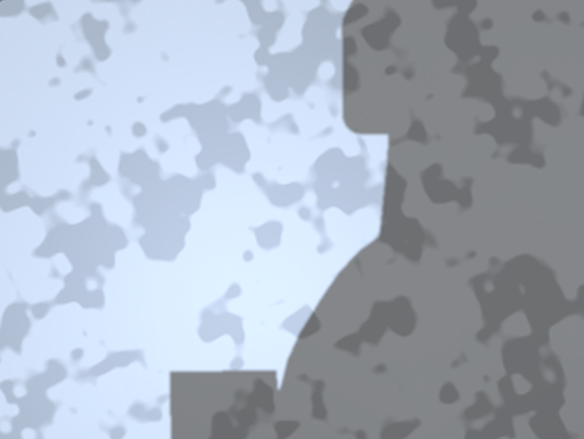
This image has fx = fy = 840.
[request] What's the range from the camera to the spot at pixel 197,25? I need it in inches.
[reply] 7.0
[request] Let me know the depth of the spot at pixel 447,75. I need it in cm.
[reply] 17.5
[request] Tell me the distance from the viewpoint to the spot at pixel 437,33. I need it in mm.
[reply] 174
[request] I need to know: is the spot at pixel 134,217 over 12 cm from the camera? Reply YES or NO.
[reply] YES
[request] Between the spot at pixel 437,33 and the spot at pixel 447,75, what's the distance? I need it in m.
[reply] 0.009
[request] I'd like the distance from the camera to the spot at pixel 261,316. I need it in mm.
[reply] 178
